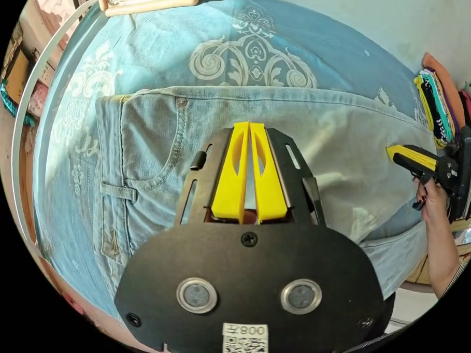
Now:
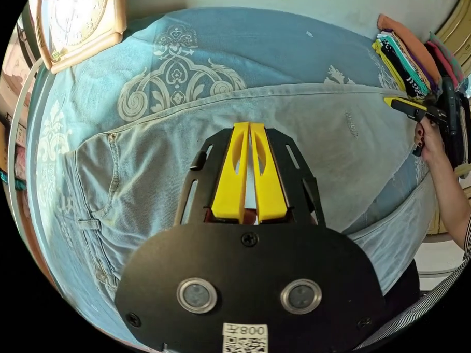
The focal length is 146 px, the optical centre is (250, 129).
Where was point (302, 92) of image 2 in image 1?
[358, 103]
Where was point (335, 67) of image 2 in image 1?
[383, 90]
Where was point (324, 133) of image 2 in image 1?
[369, 144]
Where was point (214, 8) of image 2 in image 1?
[288, 3]
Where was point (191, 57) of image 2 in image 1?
[270, 40]
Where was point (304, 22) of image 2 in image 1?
[363, 40]
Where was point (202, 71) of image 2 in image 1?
[280, 56]
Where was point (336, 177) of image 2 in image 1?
[370, 184]
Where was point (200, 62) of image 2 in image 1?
[278, 48]
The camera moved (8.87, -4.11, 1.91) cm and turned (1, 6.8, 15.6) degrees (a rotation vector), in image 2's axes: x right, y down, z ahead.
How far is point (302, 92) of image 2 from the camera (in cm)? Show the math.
Match in image 1: (358, 103)
Lens distortion: too large to triangulate
Depth by eye ≈ 31.6 cm
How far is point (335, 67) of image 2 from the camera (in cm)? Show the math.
Match in image 1: (383, 90)
Lens distortion: too large to triangulate
Depth by eye ≈ 38.5 cm
